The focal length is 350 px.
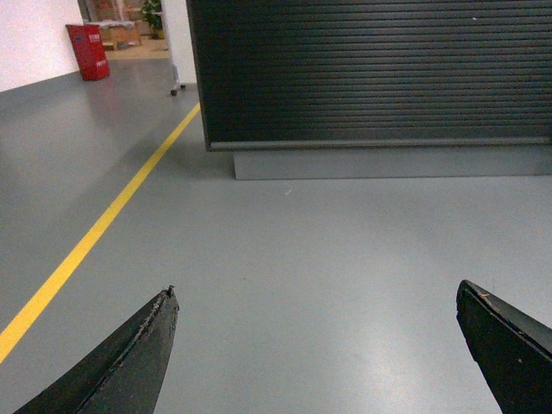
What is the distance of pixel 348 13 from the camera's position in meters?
1.12

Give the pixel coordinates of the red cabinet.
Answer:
(89, 51)

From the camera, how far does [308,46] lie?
3.845ft

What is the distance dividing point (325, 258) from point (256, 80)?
675 mm

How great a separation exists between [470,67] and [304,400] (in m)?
1.19

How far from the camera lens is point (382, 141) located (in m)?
1.33

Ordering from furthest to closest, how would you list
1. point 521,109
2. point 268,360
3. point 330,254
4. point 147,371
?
1. point 521,109
2. point 330,254
3. point 268,360
4. point 147,371

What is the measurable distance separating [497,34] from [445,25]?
180mm

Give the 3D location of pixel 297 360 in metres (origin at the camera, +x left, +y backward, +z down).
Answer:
(-0.028, -0.750, 0.319)

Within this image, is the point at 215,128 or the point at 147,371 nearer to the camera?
the point at 147,371

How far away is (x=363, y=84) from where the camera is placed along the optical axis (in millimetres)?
1230

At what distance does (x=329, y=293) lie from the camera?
3.005ft

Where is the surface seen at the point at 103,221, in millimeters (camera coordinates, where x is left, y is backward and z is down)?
(648, -1233, 27)

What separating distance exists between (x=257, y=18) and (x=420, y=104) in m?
0.65

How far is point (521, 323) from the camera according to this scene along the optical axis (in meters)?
0.08

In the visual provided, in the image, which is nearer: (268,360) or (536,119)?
(268,360)

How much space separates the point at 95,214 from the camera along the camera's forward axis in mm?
1271

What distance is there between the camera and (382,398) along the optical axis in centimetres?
67.4
